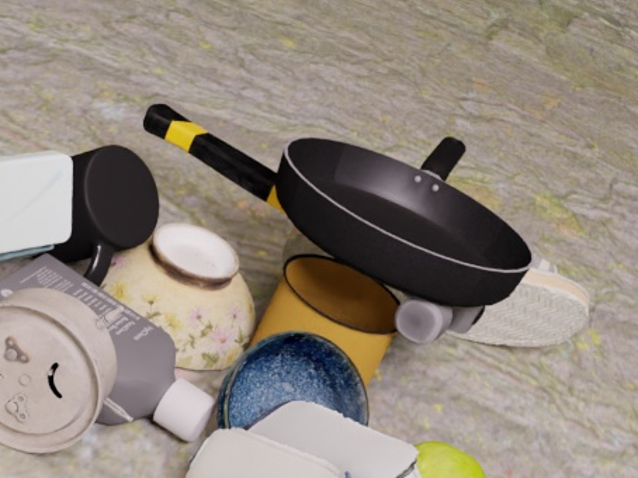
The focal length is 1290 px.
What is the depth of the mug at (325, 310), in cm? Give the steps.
Edges: (274, 292), (390, 345)
Real size: about 9.9 cm
Size in the image = sqrt((390 - 274)^2 + (345 - 292)^2) = 128 px
Distance = focal length * real size / size in the image = 1290 * 9.9 / 128 = 99.8 cm
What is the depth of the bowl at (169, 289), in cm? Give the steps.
Edges: (123, 251), (231, 365)
Real size: about 12.3 cm
Size in the image = sqrt((231 - 123)^2 + (365 - 251)^2) = 157 px
Distance = focal length * real size / size in the image = 1290 * 12.3 / 157 = 101.1 cm
